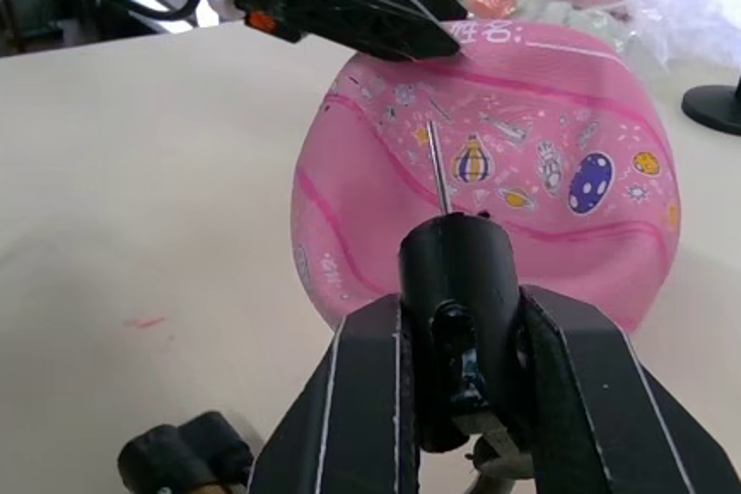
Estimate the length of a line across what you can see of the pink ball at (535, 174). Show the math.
True size ≈ 15.5 cm
Opposite edges: (296, 169), (675, 178)
Apparent size = √((675 − 296)² + (178 − 169)²) = 379 px
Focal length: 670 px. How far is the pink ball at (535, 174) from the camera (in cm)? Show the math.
Distance from the camera = focal length × true size ÷ apparent size = 670 × 15.5 ÷ 379 = 27.4 cm
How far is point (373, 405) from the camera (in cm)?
6.9
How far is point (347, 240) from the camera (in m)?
0.278
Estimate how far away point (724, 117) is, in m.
0.568
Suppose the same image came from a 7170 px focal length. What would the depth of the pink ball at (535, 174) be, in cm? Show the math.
Distance from the camera = focal length × true size ÷ apparent size = 7170 × 15.5 ÷ 379 = 293.2 cm
